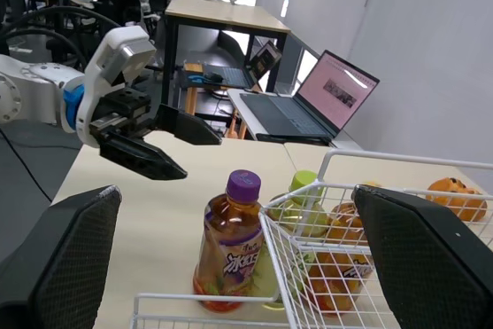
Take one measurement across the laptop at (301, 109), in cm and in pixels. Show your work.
Real span ~ 36.5 cm
Edges: (266, 129), (368, 74)
Span in the image = sqrt((368 - 266)**2 + (129 - 74)**2) = 116 px
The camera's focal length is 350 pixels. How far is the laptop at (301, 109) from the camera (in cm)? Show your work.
Depth = focal length * real span / span in the image = 350 * 36.5 / 116 = 110.1 cm
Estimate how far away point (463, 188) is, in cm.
57.8
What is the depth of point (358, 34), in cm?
139.2
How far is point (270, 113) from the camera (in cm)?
118.6
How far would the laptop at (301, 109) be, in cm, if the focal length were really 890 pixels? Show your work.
Depth = focal length * real span / span in the image = 890 * 36.5 / 116 = 280.0 cm
